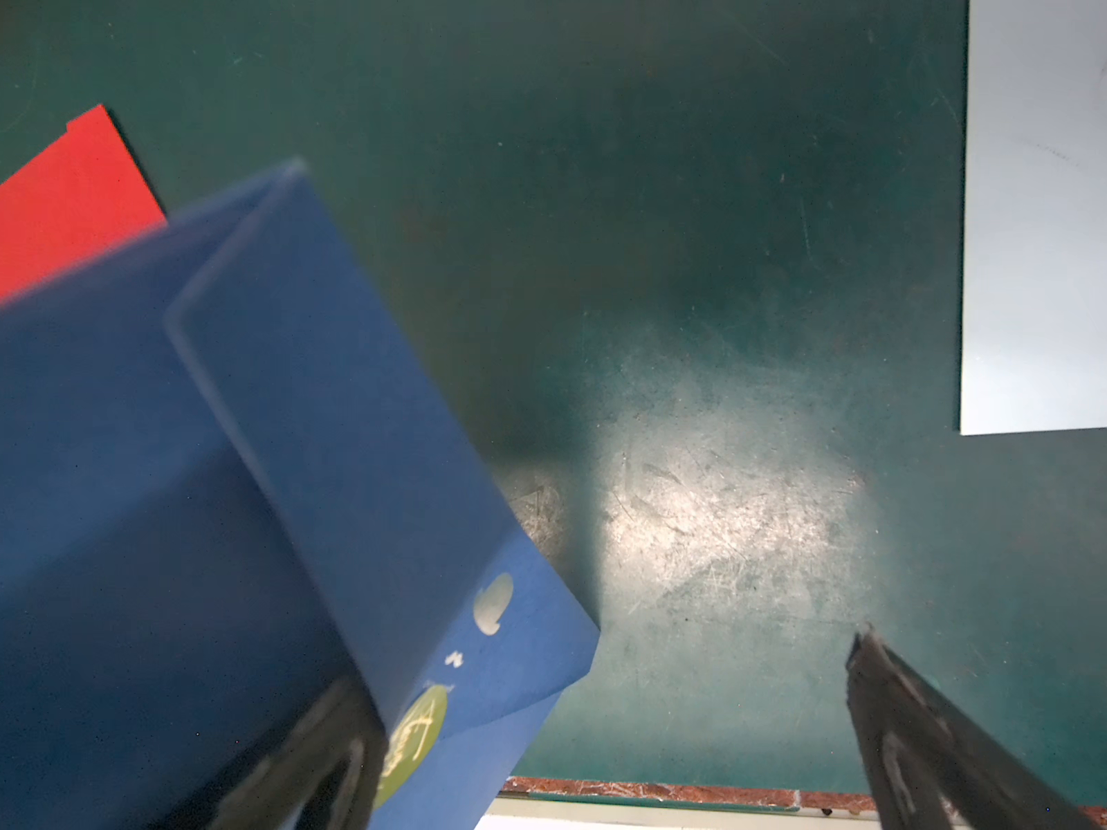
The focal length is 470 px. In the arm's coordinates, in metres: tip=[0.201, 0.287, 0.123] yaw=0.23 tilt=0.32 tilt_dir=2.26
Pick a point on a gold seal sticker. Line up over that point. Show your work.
Gold seal sticker: pixel (415, 736)
Spot straight below the gripper: (653, 484)
Error right in the image ~ -0.051 m
Error up in the image ~ -0.028 m
Image right, in the arm's axes = (cos(yaw), sin(yaw)) = (cos(0.23), sin(0.23)) = (0.974, 0.228)
Image up, in the arm's axes = (-sin(yaw), cos(yaw)) = (-0.228, 0.974)
Move = error right * image right + error up * image up = -0.051 * (0.974, 0.228) + (-0.028) * (-0.228, 0.974) = (-0.043, -0.039) m
Goal = tip + move = (0.201, 0.287) + (-0.043, -0.039) = (0.158, 0.248) m
Distance to move = sqrt((-0.043)**2 + (-0.039)**2) = 0.058 m
Already lined up (within 0.02 m)? 0.058 >= 0.02, so no
